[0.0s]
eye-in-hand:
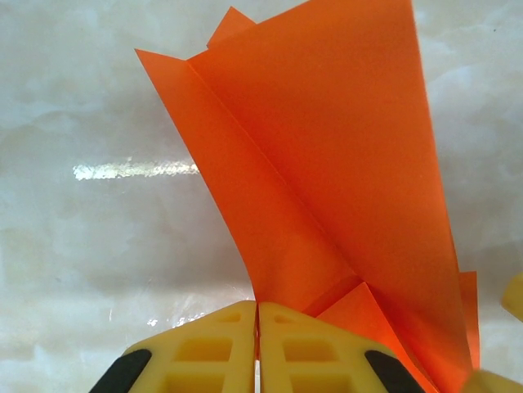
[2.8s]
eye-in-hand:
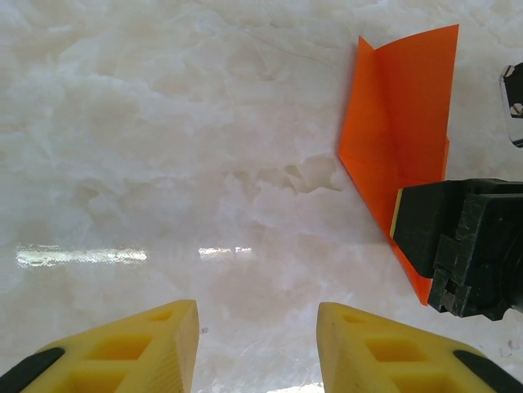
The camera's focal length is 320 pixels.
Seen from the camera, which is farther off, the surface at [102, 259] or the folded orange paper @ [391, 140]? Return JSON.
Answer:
{"result": "folded orange paper @ [391, 140]"}
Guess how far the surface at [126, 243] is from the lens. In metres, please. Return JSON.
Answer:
{"result_m": 0.195}
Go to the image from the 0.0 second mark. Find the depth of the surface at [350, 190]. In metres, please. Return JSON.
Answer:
{"result_m": 0.098}
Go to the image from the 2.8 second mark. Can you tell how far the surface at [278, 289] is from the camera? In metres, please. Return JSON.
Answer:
{"result_m": 0.214}
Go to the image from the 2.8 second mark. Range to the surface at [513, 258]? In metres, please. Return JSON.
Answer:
{"result_m": 0.136}
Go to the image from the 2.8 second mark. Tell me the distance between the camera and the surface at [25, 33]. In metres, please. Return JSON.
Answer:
{"result_m": 0.198}
